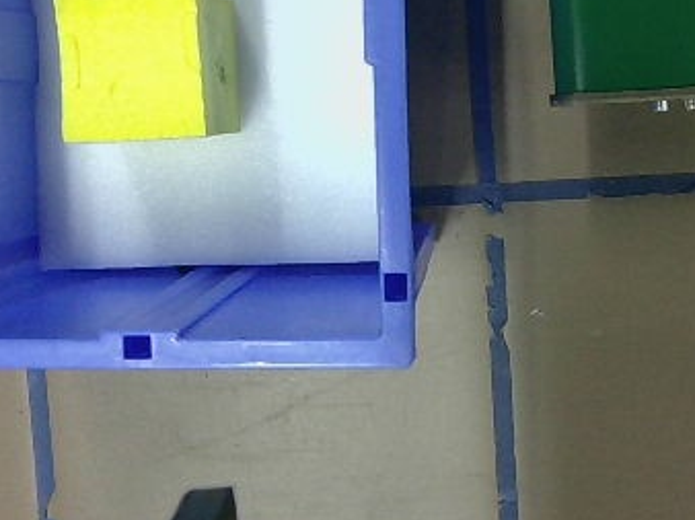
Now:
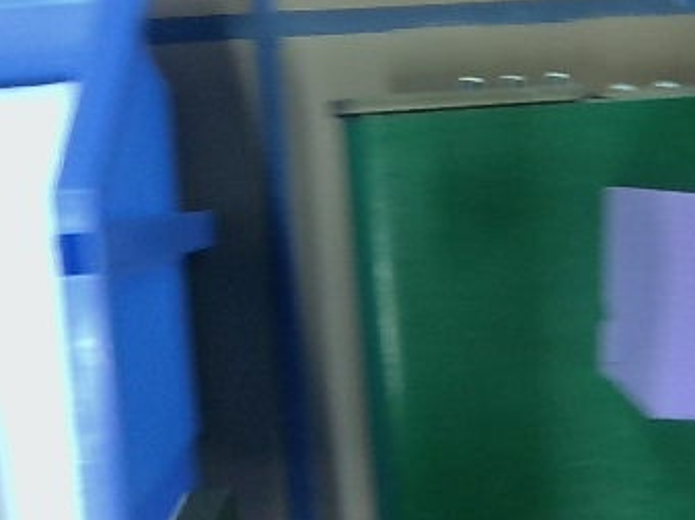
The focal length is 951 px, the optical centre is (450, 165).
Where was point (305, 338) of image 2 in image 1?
out of view
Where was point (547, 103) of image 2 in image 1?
out of view
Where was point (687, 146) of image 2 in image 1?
out of view
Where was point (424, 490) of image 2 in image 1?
[597, 19]
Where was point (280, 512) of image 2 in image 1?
[466, 97]
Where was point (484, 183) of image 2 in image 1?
out of view
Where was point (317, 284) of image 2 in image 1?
out of view
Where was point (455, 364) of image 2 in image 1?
out of view
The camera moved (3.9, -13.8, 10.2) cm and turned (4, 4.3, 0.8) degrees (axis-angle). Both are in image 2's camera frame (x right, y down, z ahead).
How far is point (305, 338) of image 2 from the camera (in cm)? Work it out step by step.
Match in image 1: out of view, so can't triangulate
Depth by eye ≈ 37.3 cm
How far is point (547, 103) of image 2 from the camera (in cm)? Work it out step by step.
Match in image 1: out of view, so can't triangulate
Depth by eye ≈ 30.5 cm
